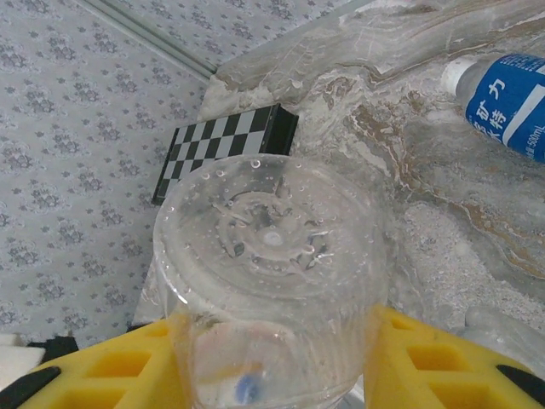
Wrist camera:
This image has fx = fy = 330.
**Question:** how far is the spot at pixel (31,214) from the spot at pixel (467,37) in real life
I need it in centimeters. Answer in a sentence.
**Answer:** It's about 75.3 cm.

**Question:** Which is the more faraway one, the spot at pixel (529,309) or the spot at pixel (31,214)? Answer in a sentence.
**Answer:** The spot at pixel (31,214) is deeper.

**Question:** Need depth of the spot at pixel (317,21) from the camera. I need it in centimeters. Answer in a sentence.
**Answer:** It's roughly 54.7 cm from the lens.

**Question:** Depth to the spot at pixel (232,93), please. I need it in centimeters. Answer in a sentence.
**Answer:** I'd say 69.3 cm.

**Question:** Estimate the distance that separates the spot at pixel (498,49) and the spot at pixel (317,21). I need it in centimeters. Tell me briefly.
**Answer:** Close to 31.5 cm.

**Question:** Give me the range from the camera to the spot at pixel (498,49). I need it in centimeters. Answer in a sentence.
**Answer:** The spot at pixel (498,49) sits about 31.3 cm away.

